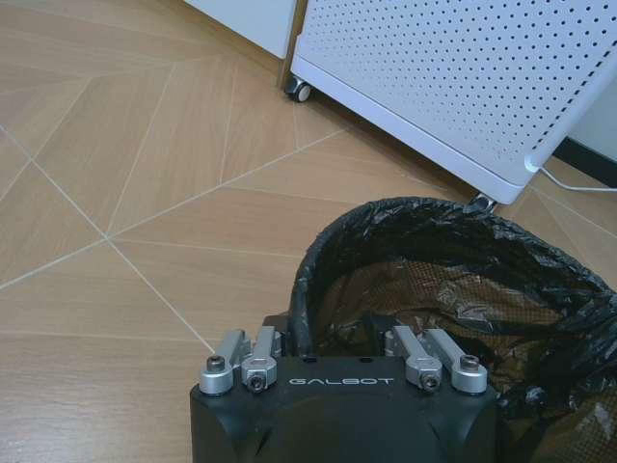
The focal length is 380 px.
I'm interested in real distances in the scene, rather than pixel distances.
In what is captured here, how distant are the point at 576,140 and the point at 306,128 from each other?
726mm

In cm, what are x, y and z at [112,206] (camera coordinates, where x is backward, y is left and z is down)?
(-55.5, 28.9, -4.5)

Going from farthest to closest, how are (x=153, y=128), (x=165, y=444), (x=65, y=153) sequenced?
(x=153, y=128) > (x=65, y=153) > (x=165, y=444)

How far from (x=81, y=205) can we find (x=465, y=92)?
0.64 meters

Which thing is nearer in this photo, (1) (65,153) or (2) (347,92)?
(1) (65,153)

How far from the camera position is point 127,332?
0.43 metres

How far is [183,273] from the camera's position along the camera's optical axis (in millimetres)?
507

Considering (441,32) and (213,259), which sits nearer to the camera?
(213,259)

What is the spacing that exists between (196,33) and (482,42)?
0.76 meters

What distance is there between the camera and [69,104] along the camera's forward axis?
0.70 meters

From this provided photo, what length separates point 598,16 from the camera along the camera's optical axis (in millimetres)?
504

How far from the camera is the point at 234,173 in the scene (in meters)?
0.67

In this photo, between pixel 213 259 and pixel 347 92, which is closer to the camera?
pixel 213 259

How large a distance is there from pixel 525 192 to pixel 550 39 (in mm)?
404

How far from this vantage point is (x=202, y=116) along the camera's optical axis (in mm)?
769

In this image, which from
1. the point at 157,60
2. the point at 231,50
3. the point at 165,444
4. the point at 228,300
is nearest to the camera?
the point at 165,444

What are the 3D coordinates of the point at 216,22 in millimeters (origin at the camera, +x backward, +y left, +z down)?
(-1107, 273, -629)

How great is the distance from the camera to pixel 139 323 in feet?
1.46

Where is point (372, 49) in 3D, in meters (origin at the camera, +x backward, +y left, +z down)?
(-0.728, -0.121, -0.361)

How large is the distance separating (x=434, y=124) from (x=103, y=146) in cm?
59.1

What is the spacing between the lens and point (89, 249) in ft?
1.63

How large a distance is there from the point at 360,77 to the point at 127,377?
66.9 cm

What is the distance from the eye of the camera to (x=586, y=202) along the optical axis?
89.9 cm
